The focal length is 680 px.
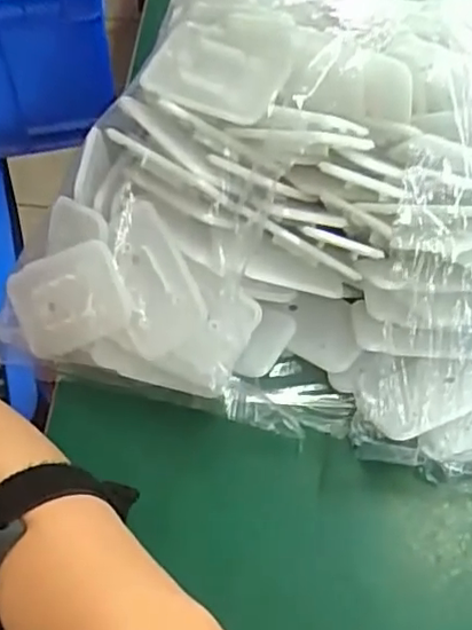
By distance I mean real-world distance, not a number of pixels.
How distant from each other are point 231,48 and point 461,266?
0.483 feet

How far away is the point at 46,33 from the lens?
1.810 ft

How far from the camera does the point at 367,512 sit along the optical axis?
0.323 metres

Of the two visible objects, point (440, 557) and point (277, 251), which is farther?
point (277, 251)

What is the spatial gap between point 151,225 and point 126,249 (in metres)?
0.018

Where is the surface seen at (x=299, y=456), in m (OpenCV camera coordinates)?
(0.032, 0.071, 0.336)

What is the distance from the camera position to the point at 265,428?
0.338m

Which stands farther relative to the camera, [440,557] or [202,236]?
[202,236]

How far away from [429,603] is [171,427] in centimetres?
15.2

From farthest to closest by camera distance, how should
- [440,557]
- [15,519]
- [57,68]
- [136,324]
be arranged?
[57,68]
[136,324]
[440,557]
[15,519]

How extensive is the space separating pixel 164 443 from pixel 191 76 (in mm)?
175

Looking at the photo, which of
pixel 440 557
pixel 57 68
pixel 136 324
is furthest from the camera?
pixel 57 68

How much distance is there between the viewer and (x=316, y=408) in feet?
1.144

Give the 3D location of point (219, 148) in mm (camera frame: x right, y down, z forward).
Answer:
(-7, -78, 354)

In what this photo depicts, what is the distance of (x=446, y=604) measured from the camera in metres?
0.298

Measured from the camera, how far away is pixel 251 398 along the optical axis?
1.120 ft

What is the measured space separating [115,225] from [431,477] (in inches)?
7.74

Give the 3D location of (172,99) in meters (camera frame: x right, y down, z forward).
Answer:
(-0.029, -0.098, 0.346)

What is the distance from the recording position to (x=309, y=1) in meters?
0.349

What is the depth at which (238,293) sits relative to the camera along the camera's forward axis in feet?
1.117

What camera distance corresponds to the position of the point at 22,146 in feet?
2.016

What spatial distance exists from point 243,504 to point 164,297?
0.109m

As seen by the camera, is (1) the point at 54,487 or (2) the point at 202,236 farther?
(2) the point at 202,236
